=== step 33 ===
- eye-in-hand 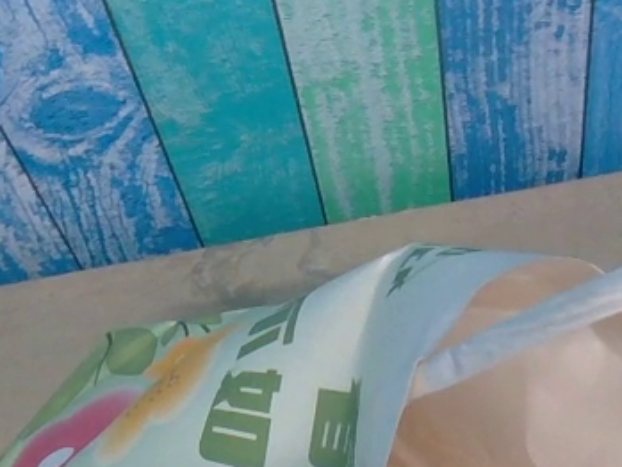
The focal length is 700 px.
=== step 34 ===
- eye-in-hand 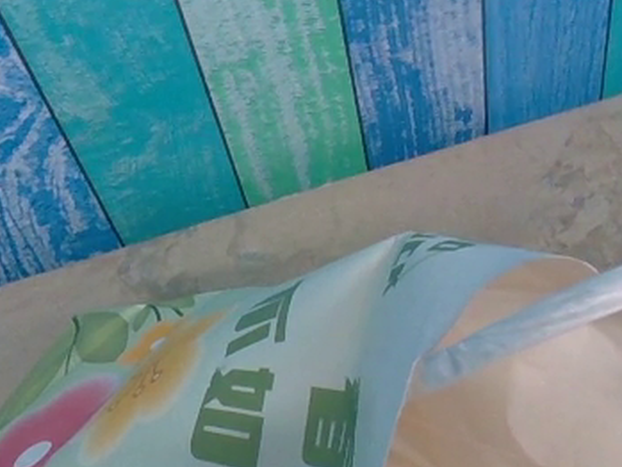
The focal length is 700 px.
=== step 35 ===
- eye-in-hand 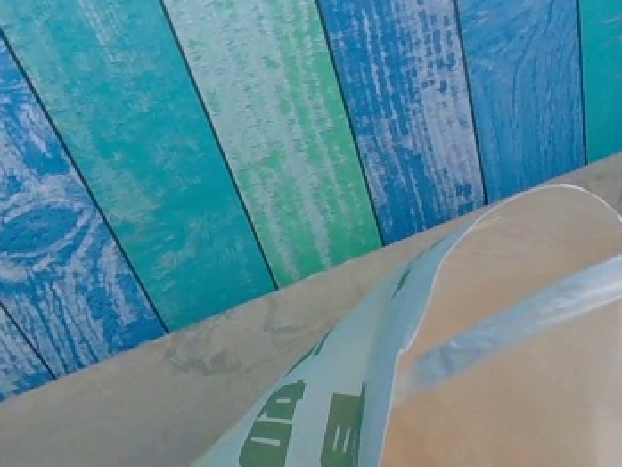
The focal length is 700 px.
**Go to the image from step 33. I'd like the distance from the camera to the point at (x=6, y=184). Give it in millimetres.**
494

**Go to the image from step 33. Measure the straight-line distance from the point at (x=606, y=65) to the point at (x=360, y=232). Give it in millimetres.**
196

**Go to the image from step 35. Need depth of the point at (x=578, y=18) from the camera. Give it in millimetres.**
524

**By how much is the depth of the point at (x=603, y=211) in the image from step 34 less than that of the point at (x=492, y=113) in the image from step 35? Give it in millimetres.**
110

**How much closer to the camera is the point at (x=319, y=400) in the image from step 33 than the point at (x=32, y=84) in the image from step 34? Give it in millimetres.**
301

